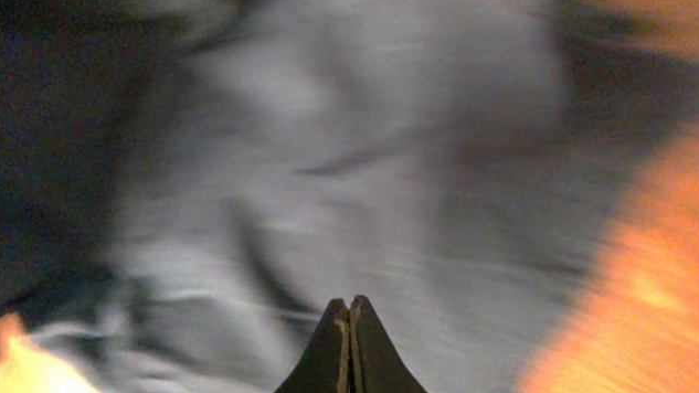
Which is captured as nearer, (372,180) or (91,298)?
(372,180)

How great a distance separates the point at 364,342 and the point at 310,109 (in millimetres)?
144

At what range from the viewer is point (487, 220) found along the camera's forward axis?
0.599ft

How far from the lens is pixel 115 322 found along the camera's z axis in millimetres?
215

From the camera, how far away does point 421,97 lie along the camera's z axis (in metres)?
0.182

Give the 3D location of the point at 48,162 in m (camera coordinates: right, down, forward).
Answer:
(-0.183, -0.020, 0.214)

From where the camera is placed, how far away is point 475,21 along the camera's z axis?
0.176 metres

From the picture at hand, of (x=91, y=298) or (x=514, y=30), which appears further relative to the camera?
(x=91, y=298)

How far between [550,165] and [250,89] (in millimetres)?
160

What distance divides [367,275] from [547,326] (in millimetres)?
95

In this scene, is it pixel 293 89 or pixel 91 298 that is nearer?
pixel 293 89

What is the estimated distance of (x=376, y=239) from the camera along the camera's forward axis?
0.190 metres

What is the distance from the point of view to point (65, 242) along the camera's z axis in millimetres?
217

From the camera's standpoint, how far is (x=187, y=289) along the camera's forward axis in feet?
0.678

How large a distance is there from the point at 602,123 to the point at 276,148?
163mm

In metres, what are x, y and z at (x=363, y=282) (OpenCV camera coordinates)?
(0.008, 0.046, 0.193)

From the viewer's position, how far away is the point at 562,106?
0.174 m

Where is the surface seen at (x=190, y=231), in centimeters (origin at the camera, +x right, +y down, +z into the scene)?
(-9.1, 2.0, 20.4)

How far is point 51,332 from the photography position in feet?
0.725

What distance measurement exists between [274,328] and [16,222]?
0.175m

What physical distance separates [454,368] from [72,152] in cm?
25.2
